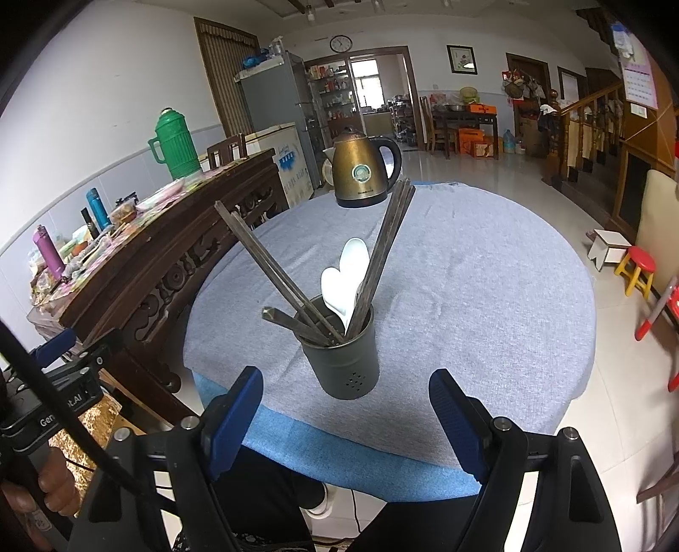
What's the depth of point <537, 188> in this frame? A rough figure will do.
=> roughly 210 cm
Can you tell how far point <264, 495> is from the camera? A rough figure will do.
=> roughly 27 cm
What depth does the camera see point <528, 162> at? A rough figure will do.
=> roughly 289 cm
Estimate the distance from the camera to point <441, 362>. A rough figure will do.
=> roughly 30 cm
